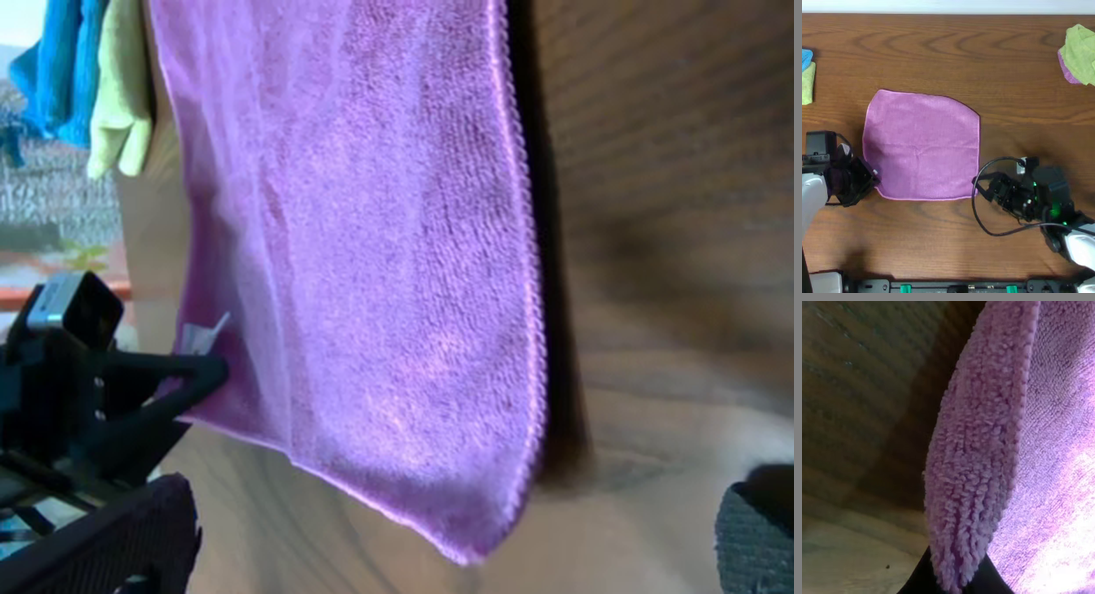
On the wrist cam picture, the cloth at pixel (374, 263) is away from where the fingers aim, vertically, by 1.1 cm up.
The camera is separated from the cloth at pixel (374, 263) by 17.8 cm.
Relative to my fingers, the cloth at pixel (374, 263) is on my left.
